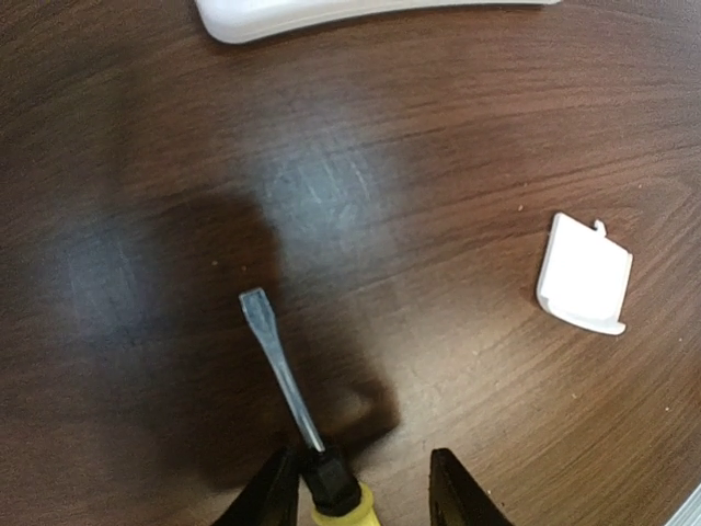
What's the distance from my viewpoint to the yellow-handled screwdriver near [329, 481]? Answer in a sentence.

The z-distance from the camera to the yellow-handled screwdriver near [329, 481] is 9.1 cm.

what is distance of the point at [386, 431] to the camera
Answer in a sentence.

Measured from the camera, the point at [386, 431] is 10.8 cm away.

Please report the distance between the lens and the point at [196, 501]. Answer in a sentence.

The camera depth at the point at [196, 501] is 9.6 cm.

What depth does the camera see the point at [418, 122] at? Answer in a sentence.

From the viewpoint of this photo, the point at [418, 122] is 10.1 cm away.

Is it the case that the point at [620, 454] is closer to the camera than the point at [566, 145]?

no

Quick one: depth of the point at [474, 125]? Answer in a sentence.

From where the picture was taken, the point at [474, 125] is about 10.6 cm away.

